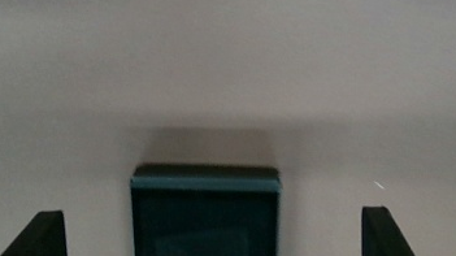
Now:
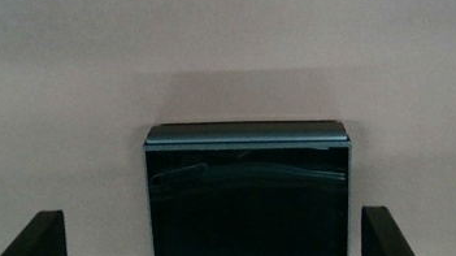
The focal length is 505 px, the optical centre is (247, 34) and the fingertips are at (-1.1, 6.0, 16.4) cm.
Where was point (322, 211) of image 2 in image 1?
[259, 234]
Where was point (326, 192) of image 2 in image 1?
[262, 222]
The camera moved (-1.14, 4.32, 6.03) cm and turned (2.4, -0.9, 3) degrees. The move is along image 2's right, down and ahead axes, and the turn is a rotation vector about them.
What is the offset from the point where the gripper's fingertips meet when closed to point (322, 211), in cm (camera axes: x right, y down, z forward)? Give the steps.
In image 1: (259, 234)
Lens distortion: small
Corrected for the turn = (259, 234) rotated by (-2.4, 0.9, -3) degrees = (278, 258)
Disparity in y = 258 - 211 = 47 px
Pixels from centre = 258 - 34 = 224 px
Depth = (focal length * move down - pixels from centre * move ahead) / disparity = (505 * 4.32 - 224 * 6.03) / 47 = (2181.6 - 1350.72) / 47 = 830.88 / 47 = 17.7 cm
Right of the camera = (x - centre x) * depth / focal length = (322 - 247) * 17.7 / 505 = 2.6 cm
Down from the camera = (y - centre y) * depth / focal length = (211 - 34) * 17.7 / 505 = 6.2 cm
Offset = (right, down, depth) - fingertips = (2.6, 6.2, 17.7) - (-1.1, 6.0, 16.4) = (3.7, 0.2, 1.3) cm
Between the fingers? maybe
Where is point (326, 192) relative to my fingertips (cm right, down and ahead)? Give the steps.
In image 1: (262, 222)
Lens distortion: small
Corrected for the turn = (262, 222) rotated by (-2.4, 0.9, -3) degrees = (281, 245)
Disparity in y = 245 - 192 = 53 px
Pixels from centre = 245 - 34 = 211 px
Depth = (focal length * move down - pixels from centre * move ahead) / disparity = (505 * 4.32 - 211 * 6.03) / 53 = (2181.6 - 1272.33) / 53 = 909.27 / 53 = 17.2 cm
Right of the camera = (x - centre x) * depth / focal length = (326 - 247) * 17.2 / 505 = 2.7 cm
Down from the camera = (y - centre y) * depth / focal length = (192 - 34) * 17.2 / 505 = 5.4 cm
Offset = (right, down, depth) - fingertips = (2.7, 5.4, 17.2) - (-1.1, 6.0, 16.4) = (3.8, -0.6, 0.8) cm
Between the fingers? maybe
